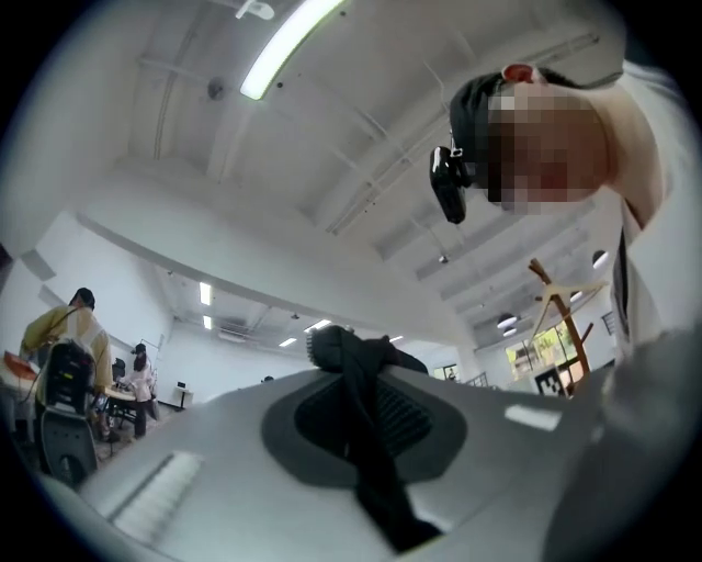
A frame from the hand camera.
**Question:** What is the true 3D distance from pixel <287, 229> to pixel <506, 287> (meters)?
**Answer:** 6.82 m.

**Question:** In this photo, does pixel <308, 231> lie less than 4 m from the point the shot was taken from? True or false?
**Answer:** True.

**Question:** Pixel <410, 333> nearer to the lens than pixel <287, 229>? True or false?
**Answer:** False.

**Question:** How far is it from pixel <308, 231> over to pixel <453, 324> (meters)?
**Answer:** 5.25 m.

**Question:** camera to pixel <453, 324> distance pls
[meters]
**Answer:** 4.99 m.

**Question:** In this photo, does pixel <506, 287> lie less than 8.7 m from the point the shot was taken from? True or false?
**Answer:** True.

